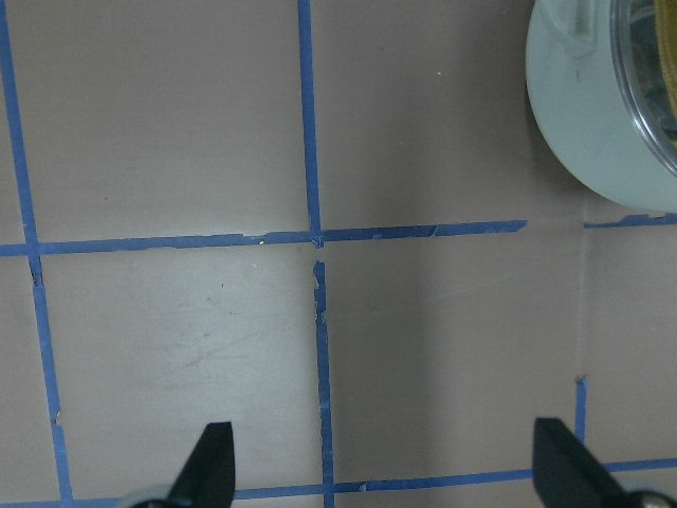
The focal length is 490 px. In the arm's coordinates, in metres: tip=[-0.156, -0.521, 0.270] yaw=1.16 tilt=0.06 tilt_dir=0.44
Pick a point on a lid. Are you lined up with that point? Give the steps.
Lid: at (652, 66)
Spot straight below the gripper: (341, 276)
Error right in the picture ≈ 0.178 m
Error up in the picture ≈ 0.147 m
Picture right, in the arm's axes = (cos(yaw), sin(yaw)) = (cos(1.16), sin(1.16)) = (0.399, 0.917)
Picture up, in the arm's axes = (-sin(yaw), cos(yaw)) = (-0.917, 0.399)
Move = error right * picture right + error up * picture up = 0.178 * (0.399, 0.917) + 0.147 * (-0.917, 0.399) = (-0.064, 0.222) m
Target = tip + move = (-0.156, -0.521) + (-0.064, 0.222) = (-0.220, -0.299) m
Length of the move = sqrt((-0.064)^2 + 0.222^2) = 0.231 m
Lined up (within 0.02 m)? 0.231 >= 0.02, so no
